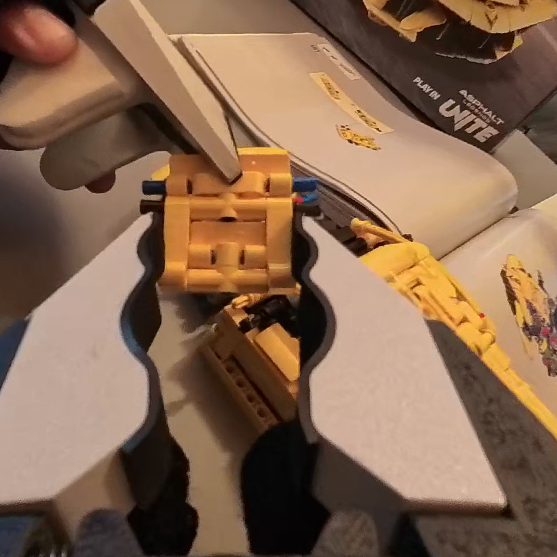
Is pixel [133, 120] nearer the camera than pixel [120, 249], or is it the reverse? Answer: Depth-wise, of pixel [133, 120] and pixel [120, 249], the nearer is pixel [120, 249].
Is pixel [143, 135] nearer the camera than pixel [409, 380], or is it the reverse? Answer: Depth-wise, of pixel [143, 135] and pixel [409, 380], the nearer is pixel [409, 380].
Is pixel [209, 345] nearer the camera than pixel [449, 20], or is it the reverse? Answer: Depth-wise, of pixel [209, 345] and pixel [449, 20], the nearer is pixel [209, 345].
